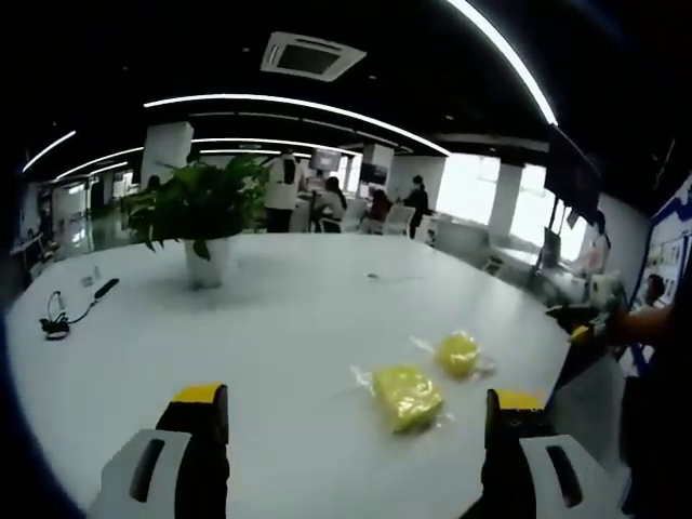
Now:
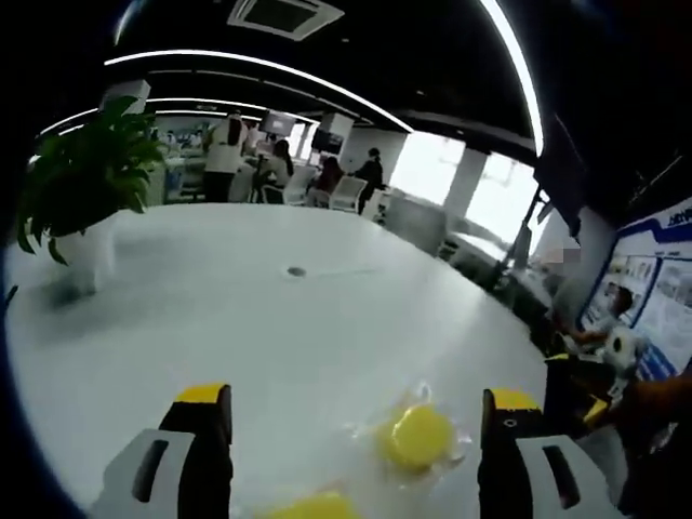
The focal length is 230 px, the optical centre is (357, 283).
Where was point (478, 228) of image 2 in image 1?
[523, 243]
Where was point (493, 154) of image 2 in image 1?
[527, 166]
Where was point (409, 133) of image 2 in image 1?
[447, 156]
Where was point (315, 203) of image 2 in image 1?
[369, 232]
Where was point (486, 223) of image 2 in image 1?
[529, 237]
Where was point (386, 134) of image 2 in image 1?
[426, 160]
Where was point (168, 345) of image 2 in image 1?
[298, 311]
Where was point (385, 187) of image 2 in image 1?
[432, 212]
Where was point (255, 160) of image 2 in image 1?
[308, 196]
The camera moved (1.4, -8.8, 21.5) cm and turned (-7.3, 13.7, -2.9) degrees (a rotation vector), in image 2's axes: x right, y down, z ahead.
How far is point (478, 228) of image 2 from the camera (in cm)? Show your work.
Same point in image 1: (523, 243)
Lens distortion: too large to triangulate
Depth by eye ≈ 409.8 cm
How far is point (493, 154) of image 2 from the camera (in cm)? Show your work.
Same point in image 1: (527, 166)
Lens distortion: too large to triangulate
Depth by eye ≈ 357.7 cm
